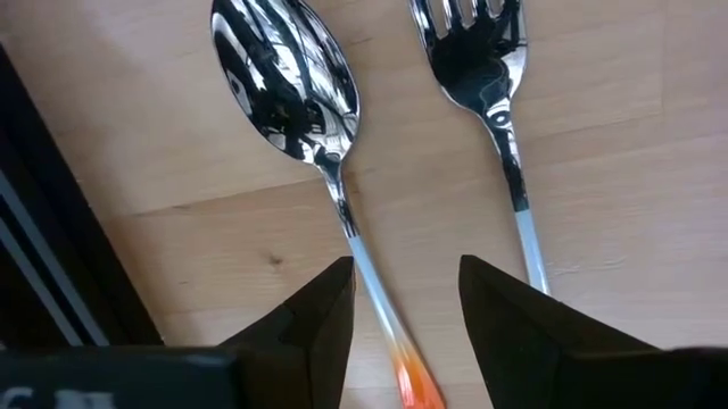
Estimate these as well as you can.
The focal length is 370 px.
Q: Next, the distance between the spot at (380, 174) and the fork at (476, 51).
[A] 4.7 cm
[B] 10.7 cm
[C] 7.1 cm
A: [A] 4.7 cm
Q: Tell me the distance between the camera and the fork at (476, 51).
[A] 36.8 cm
[B] 5.6 cm
[C] 19.6 cm
[D] 10.5 cm
A: [D] 10.5 cm
Q: whats closer to the camera the spot at (554, 272) or the spot at (513, 340)
[A] the spot at (554, 272)
[B] the spot at (513, 340)
A: [B] the spot at (513, 340)
Q: closest to cam between the spot at (407, 155) and the spot at (440, 365)?
[A] the spot at (440, 365)
[B] the spot at (407, 155)
A: [B] the spot at (407, 155)
Q: Range to the spoon at (289, 78)?
[A] 18.3 cm
[B] 11.2 cm
A: [B] 11.2 cm
Q: Do you think the spot at (380, 174) or the spot at (234, 318) is closer to the camera?
[A] the spot at (234, 318)
[B] the spot at (380, 174)
A: [B] the spot at (380, 174)
Q: How far does the camera sit from the spot at (239, 123)?
[A] 8.0 cm
[B] 12.4 cm
[C] 5.1 cm
[D] 3.3 cm
A: [B] 12.4 cm
